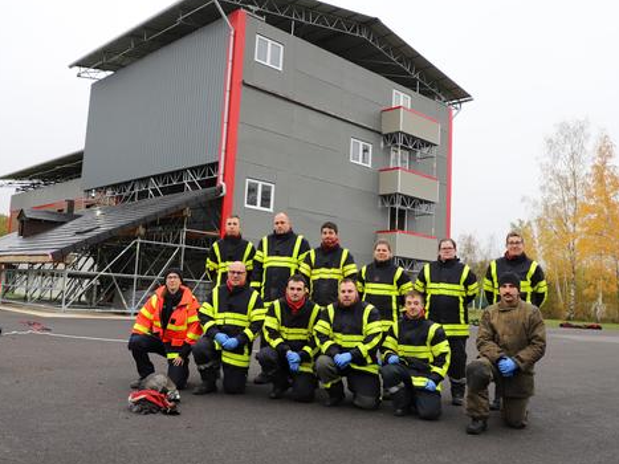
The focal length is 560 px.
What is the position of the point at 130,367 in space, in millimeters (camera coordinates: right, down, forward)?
(-2468, 1871, 7680)

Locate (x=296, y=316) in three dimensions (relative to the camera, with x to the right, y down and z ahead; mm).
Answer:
(-154, 962, 6399)

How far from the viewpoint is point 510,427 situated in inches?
218

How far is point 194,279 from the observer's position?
2161cm

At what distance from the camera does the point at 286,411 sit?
5663mm

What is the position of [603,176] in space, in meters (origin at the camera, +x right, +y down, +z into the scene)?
(18.29, -3.43, 35.01)

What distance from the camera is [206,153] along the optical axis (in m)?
20.9

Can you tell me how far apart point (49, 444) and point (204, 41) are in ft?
66.5

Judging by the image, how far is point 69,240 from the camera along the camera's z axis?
16363 mm

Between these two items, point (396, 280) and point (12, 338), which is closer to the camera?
point (396, 280)

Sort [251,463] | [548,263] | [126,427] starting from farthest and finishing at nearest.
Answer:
[548,263] > [126,427] > [251,463]

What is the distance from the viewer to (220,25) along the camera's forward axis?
2133 centimetres

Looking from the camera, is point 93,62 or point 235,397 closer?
point 235,397

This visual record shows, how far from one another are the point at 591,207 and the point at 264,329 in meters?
33.1

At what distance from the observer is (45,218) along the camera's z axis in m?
22.5

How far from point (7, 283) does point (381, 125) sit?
58.4 feet

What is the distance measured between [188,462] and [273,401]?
2341mm

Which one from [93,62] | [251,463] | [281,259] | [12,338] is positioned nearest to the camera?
[251,463]

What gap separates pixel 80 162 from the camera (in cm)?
3558

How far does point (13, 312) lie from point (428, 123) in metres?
19.7

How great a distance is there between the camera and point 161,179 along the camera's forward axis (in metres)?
23.6

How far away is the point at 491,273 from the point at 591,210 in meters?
31.4

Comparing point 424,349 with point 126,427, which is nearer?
point 126,427
